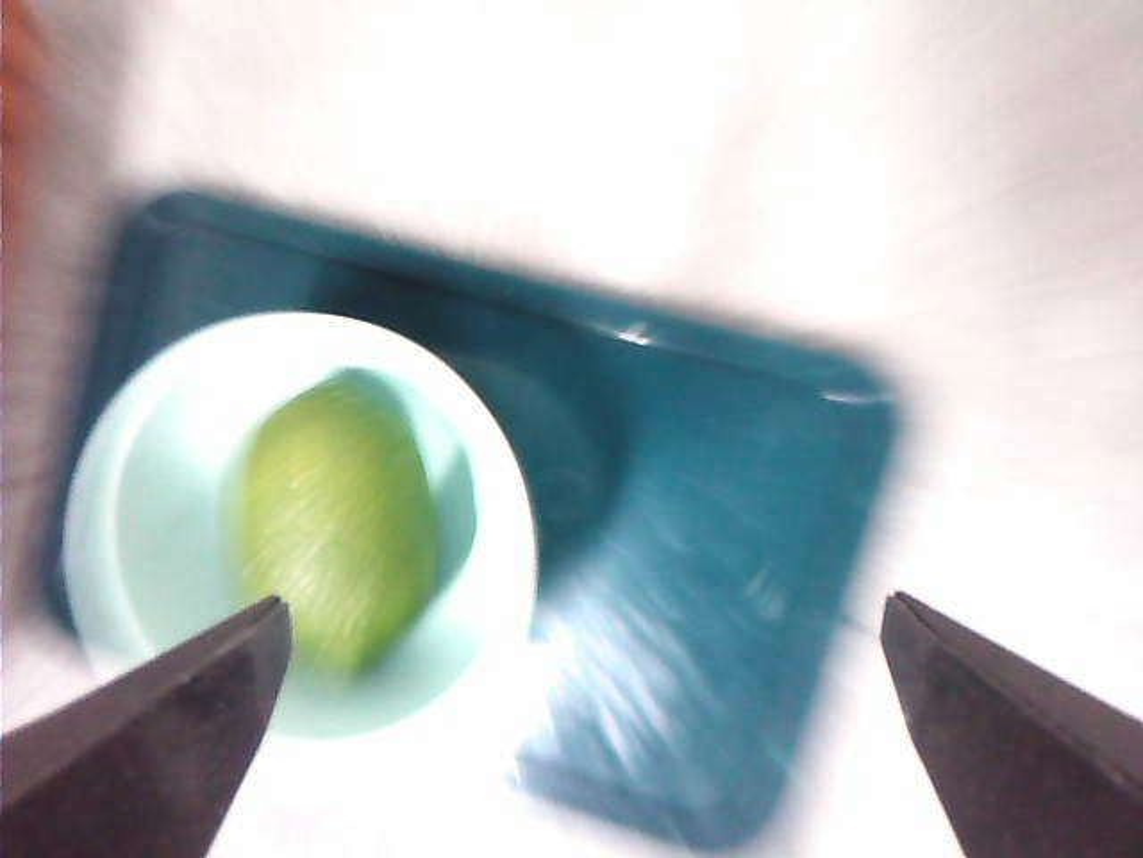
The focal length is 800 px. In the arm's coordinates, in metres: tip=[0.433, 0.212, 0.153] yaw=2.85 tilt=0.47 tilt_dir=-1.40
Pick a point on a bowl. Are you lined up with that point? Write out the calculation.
Bowl: pixel (149, 567)
Going straight down, the gripper lands at: (674, 543)
Error right in the image ≈ -0.131 m
Error up in the image ≈ -0.005 m
Image right, in the arm's axes = (cos(yaw), sin(yaw)) = (cos(2.85), sin(2.85)) = (-0.958, 0.287)
Image up, in the arm's axes = (-sin(yaw), cos(yaw)) = (-0.287, -0.958)
Move = error right × image right + error up × image up = -0.131 × (-0.958, 0.287) + (-0.005) × (-0.287, -0.958) = (0.127, -0.033) m
Target = tip + move = (0.433, 0.212) + (0.127, -0.033) = (0.560, 0.179) m
Distance to move = √(0.127² + (-0.033)²) = 0.131 m
Lined up (within 0.02 m)? 0.131 ≥ 0.02, so no
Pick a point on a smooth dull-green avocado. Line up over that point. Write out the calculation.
Smooth dull-green avocado: pixel (334, 513)
Going straight down, the gripper lands at: (674, 543)
Error right in the image ≈ -0.079 m
Error up in the image ≈ 0.011 m
Image right, in the arm's axes = (cos(yaw), sin(yaw)) = (cos(2.85), sin(2.85)) = (-0.958, 0.287)
Image up, in the arm's axes = (-sin(yaw), cos(yaw)) = (-0.287, -0.958)
Move = error right × image right + error up × image up = -0.079 × (-0.958, 0.287) + 0.011 × (-0.287, -0.958) = (0.073, -0.033) m
Target = tip + move = (0.433, 0.212) + (0.073, -0.033) = (0.506, 0.179) m
Distance to move = √(0.073² + (-0.033)²) = 0.080 m
Lined up before the move (within 0.02 m)? 0.080 ≥ 0.02, so no
